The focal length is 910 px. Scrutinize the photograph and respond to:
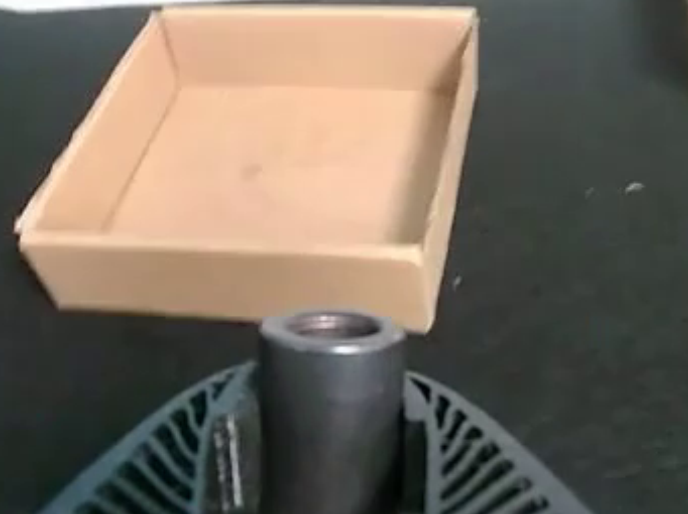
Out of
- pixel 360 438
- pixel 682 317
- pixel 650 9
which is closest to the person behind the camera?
pixel 360 438

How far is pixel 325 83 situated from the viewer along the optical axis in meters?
0.449

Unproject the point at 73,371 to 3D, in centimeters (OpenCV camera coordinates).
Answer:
(-10.2, 4.4, 35.1)

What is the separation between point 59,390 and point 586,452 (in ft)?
0.630

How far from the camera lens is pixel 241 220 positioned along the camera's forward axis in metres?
0.393

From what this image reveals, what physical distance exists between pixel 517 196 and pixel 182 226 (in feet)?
0.473

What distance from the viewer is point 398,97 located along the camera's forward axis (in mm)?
441

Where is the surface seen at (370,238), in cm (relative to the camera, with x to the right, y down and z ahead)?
(1.1, -0.8, 37.6)

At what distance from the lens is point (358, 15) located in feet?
1.367

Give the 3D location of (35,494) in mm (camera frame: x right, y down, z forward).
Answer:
(-104, 81, 314)

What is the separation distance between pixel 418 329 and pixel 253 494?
220mm

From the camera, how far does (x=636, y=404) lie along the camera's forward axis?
30.4 cm

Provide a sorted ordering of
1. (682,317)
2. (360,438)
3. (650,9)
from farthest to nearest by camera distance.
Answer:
(650,9) > (682,317) > (360,438)

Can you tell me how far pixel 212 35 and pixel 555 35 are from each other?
17.4 cm

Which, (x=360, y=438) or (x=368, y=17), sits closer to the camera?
(x=360, y=438)

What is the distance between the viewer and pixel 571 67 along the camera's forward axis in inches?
17.47

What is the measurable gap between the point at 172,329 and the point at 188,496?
25.8 centimetres

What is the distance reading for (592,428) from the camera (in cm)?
29.9

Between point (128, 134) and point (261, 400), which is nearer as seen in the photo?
point (261, 400)

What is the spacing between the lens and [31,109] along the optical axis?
0.477 m

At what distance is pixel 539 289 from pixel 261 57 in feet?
0.614

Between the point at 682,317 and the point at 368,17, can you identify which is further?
the point at 368,17

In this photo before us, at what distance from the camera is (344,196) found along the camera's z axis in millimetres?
397
